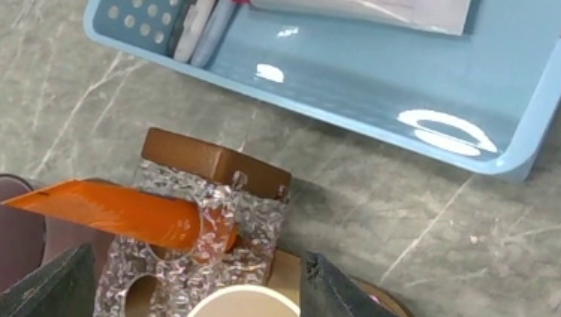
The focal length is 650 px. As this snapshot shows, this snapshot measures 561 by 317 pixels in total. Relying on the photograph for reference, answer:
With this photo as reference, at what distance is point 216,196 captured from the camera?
1.141 feet

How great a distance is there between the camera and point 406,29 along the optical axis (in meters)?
0.409

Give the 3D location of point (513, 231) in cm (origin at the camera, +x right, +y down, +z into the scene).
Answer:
(12.4, 3.9, 36.0)

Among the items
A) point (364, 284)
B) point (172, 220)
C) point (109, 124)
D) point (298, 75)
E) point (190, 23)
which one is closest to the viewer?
point (172, 220)

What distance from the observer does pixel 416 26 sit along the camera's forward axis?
0.391m

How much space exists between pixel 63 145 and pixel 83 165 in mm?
31

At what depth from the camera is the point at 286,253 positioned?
0.388 meters

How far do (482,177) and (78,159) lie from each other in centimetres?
31.5

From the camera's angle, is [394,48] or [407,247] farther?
[394,48]

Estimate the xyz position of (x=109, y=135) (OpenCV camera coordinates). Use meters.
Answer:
(-0.137, -0.018, 0.510)

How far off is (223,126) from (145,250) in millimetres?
128

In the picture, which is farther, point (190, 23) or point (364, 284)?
point (190, 23)

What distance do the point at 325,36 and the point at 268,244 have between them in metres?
0.145

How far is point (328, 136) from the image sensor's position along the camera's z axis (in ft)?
1.382

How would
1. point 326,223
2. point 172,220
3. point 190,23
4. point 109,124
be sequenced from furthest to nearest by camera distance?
point 109,124, point 190,23, point 326,223, point 172,220

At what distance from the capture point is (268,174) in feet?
1.237

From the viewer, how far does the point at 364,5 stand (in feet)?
1.326

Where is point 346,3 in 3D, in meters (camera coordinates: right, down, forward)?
(0.039, -0.095, 0.408)

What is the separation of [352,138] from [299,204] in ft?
0.175

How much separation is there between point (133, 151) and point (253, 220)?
163mm

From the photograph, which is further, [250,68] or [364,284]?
[250,68]

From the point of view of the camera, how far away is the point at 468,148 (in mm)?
377

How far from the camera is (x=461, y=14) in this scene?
15.10 inches
